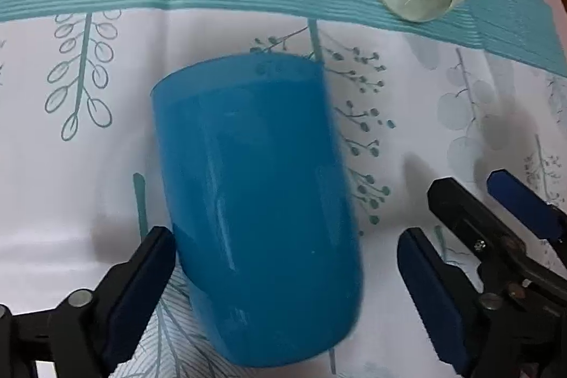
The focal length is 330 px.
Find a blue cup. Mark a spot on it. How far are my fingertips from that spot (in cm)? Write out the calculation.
Where the fingertips would meet: pixel (282, 231), depth: about 13.1 cm
Blue cup: pixel (258, 204), depth: about 9.5 cm
Ahead = object depth - fingertip depth = 9.5 - 13.1 = -3.6 cm
Right of the fingertips: about -0.7 cm
Down from the fingertips: about -1.8 cm
Straight-line distance = sqrt(ahead^2 + right^2 + down^2) = sqrt((-3.6)^2 + (-0.7)^2 + (-1.8)^2) = 4.1 cm
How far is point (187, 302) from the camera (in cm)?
13.2
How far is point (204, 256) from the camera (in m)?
0.099
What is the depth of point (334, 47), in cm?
18.7
